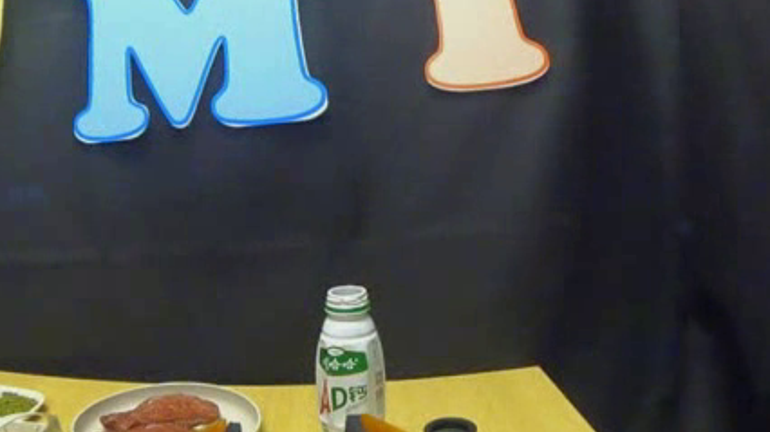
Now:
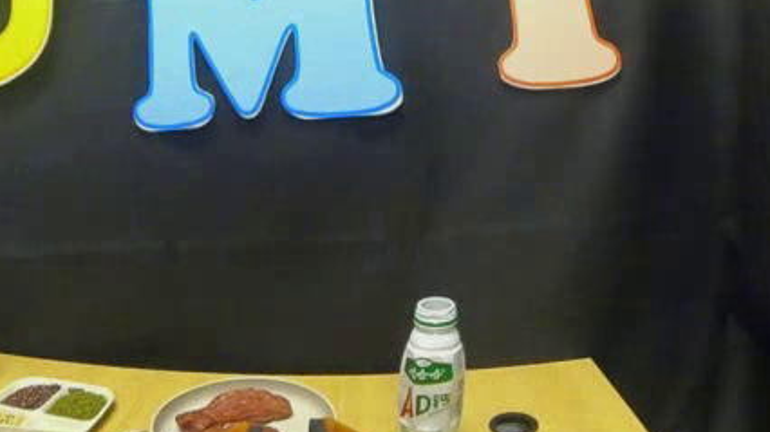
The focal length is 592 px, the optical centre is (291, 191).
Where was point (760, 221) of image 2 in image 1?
[710, 217]
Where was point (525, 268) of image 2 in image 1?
[459, 273]
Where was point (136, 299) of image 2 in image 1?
[73, 308]
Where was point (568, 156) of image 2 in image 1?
[499, 158]
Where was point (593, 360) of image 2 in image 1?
[541, 368]
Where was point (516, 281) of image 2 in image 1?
[449, 286]
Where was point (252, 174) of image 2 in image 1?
[184, 183]
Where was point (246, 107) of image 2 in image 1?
[178, 117]
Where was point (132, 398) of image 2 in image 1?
[62, 401]
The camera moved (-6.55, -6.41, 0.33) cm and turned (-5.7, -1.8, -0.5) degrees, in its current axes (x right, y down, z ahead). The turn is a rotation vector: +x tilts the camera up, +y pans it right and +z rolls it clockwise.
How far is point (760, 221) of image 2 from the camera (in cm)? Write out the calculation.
Match in image 1: (710, 217)
Lens distortion: too large to triangulate
Depth ≈ 61.3 cm
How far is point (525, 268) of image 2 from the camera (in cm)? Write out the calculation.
Match in image 1: (459, 273)
Lens distortion: too large to triangulate
Depth ≈ 71.7 cm
